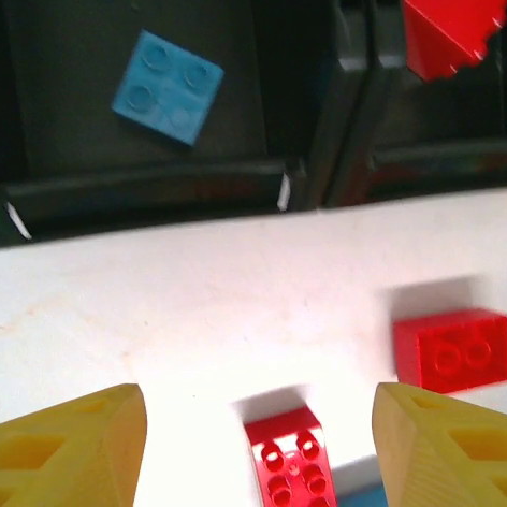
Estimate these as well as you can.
The studs-up red brick at (285, 464), relative to the gripper: left side or right side?
Answer: Right.
The blue brick at (169, 86), relative to the gripper: left side or right side?
Answer: Left.
How far in front of the end effector tip, along its axis, is the blue brick at (169, 86)?
Answer: Around 9.7 centimeters.
How far should the end effector advance along its axis to be level with the studs-up red brick at (285, 464)?
Answer: Around 4.9 centimeters.
